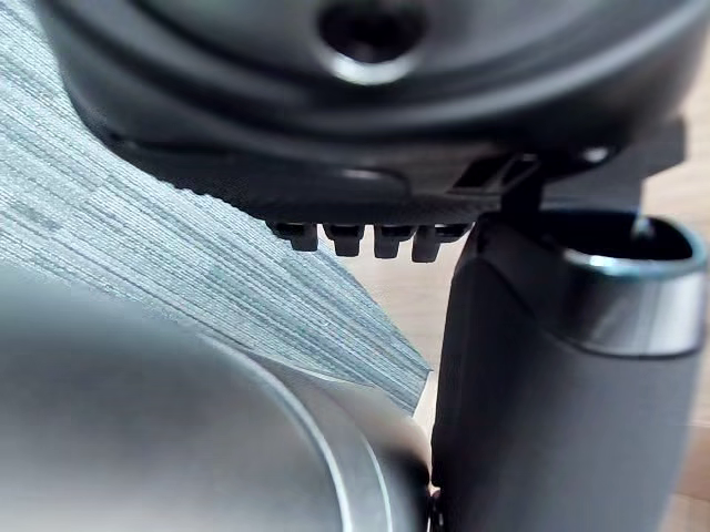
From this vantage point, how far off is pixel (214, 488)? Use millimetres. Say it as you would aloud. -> Thirty-nine millimetres.
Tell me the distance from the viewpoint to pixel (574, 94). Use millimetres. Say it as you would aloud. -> Forty millimetres.
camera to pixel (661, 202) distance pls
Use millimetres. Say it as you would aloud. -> Two hundred seven millimetres.
